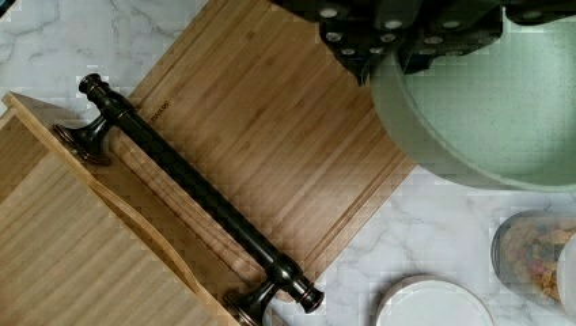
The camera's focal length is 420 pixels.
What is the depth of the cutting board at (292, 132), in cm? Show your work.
Actual span: about 30.2 cm
Endpoints: (186, 30), (374, 211)
Span in pixels = sqrt((374 - 186)^2 + (211 - 30)^2) = 261 px
Depth = focal length * actual span / span in pixels = 420 * 30.2 / 261 = 48.6 cm
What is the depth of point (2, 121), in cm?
38.7
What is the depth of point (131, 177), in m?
0.454
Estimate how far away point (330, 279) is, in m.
0.475
